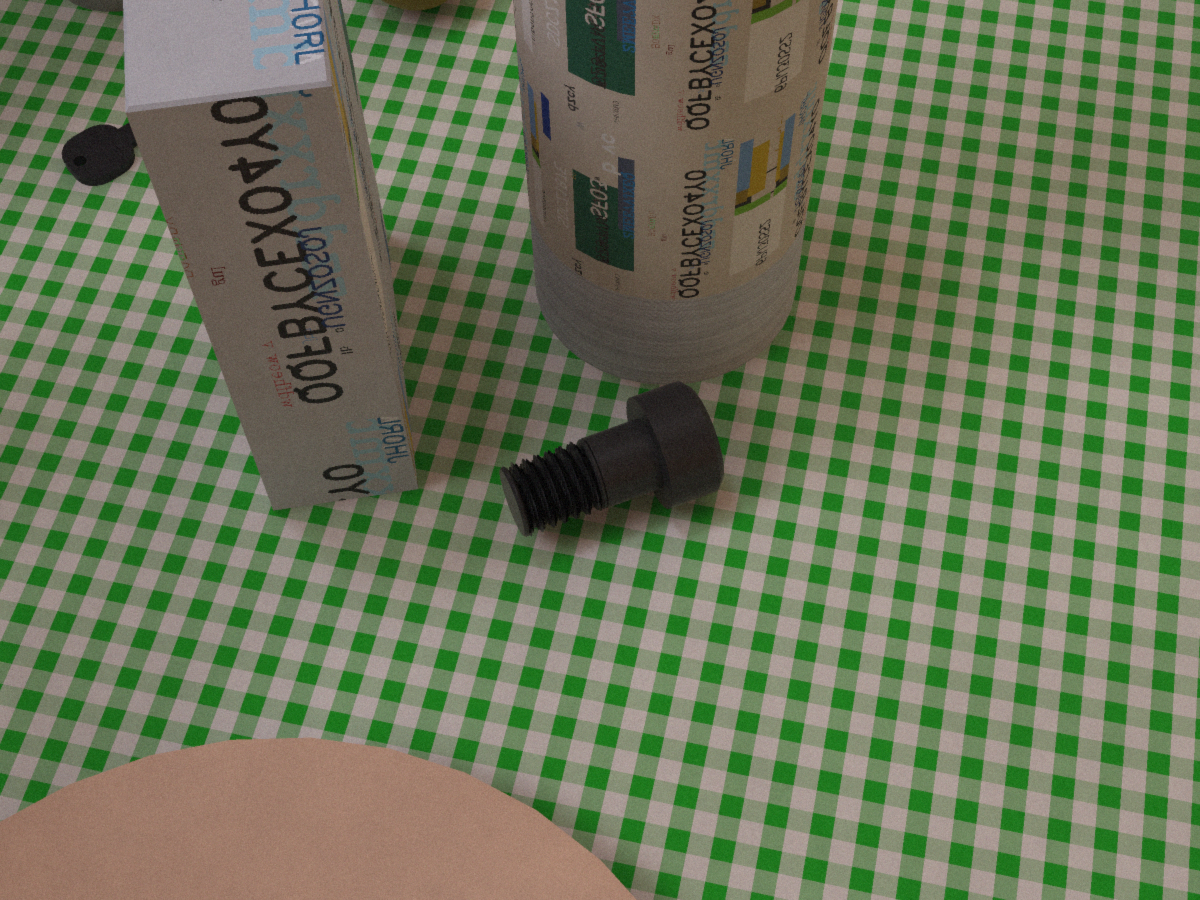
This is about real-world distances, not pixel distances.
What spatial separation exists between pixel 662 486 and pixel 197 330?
0.15 metres

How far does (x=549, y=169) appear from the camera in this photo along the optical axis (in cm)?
41.4

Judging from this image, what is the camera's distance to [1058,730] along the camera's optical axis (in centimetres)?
41.5

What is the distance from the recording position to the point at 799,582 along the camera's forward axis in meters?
0.44

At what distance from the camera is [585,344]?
466 millimetres

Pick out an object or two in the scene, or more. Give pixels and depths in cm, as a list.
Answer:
- key (100, 154): 51.1 cm
- bolt (622, 463): 42.8 cm

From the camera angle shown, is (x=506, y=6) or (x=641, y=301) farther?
(x=506, y=6)

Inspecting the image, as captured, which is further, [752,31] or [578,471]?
[578,471]

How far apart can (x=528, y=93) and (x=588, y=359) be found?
0.304 ft

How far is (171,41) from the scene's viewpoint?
32.5cm

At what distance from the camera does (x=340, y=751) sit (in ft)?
1.31

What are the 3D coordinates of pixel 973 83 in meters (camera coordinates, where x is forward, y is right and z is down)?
(0.526, 0.117, -0.115)

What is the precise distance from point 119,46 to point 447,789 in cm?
28.1

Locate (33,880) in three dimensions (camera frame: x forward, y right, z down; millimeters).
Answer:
(386, -130, 99)

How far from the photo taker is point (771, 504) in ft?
1.47

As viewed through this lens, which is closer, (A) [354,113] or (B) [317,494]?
(A) [354,113]

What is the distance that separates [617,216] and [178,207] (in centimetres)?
11.3

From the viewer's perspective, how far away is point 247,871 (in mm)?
389
